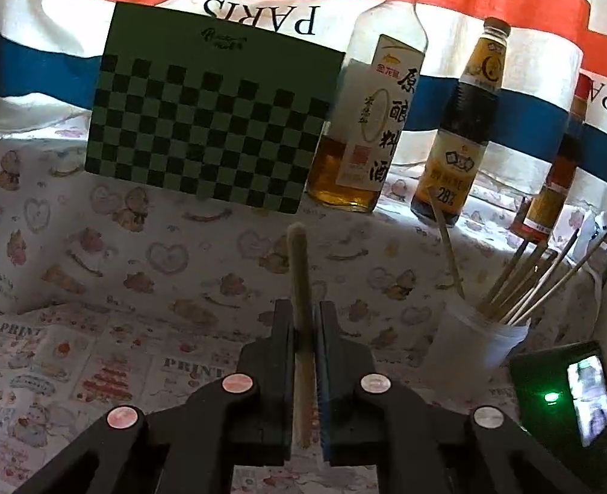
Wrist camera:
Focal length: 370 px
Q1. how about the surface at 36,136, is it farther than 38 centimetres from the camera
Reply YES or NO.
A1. NO

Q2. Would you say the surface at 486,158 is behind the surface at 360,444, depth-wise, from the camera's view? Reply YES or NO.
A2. YES

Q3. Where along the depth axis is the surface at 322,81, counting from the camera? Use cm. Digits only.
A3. 24.7

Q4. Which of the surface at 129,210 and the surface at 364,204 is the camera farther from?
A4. surface at 364,204

